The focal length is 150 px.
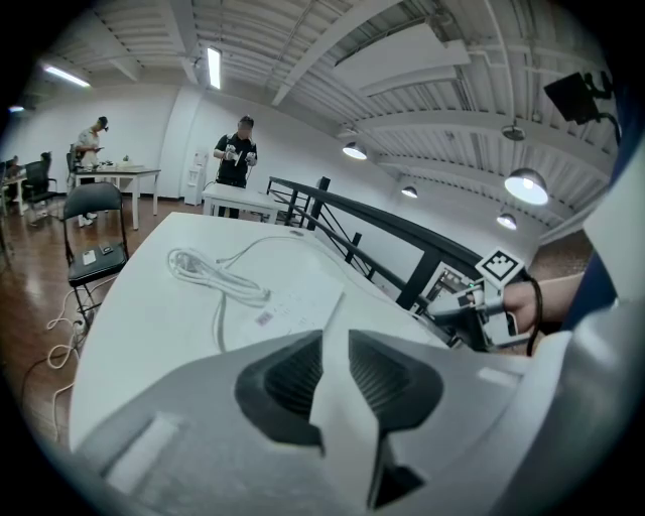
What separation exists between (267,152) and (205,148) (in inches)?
53.44

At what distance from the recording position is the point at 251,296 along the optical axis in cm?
23.5

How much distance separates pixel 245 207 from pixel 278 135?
296.7 centimetres

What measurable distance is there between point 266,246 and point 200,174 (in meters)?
3.45

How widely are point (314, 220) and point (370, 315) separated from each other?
91.1 cm

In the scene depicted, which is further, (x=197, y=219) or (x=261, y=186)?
(x=261, y=186)

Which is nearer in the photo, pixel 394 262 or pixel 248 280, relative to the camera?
pixel 248 280

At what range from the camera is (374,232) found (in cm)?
529.2

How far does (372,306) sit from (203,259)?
0.37 meters

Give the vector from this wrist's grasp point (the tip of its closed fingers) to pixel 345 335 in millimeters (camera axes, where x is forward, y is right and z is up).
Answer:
(130, 23, -81)

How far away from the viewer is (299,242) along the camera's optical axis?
1.900 feet

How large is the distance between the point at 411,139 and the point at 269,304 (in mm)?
4083

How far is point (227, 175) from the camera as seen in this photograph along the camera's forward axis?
1477 mm

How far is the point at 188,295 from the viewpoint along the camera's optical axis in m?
0.19

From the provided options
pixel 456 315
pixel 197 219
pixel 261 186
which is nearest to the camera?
pixel 456 315

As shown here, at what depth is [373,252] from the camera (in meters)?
5.30

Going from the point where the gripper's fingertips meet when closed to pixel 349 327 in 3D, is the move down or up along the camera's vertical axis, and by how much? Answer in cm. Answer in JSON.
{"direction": "down", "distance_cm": 7.6}

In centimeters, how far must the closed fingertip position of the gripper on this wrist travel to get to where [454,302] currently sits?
23.5

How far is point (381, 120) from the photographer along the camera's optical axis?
2211 millimetres

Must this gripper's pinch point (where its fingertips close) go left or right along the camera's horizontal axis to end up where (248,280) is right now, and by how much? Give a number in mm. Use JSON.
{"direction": "left", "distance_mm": 156}

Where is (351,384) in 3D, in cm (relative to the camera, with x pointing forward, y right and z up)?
(15.9, 3.1, -16.5)

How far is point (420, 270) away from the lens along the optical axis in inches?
19.29

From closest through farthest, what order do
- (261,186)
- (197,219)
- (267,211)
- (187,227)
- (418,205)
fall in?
(187,227) → (197,219) → (267,211) → (261,186) → (418,205)

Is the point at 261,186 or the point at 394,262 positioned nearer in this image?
the point at 261,186

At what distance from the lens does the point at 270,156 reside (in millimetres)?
2928

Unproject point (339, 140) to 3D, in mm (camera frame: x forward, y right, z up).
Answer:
(3417, 312, 3045)

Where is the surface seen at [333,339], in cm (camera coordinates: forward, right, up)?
(22.4, 0.9, -13.2)
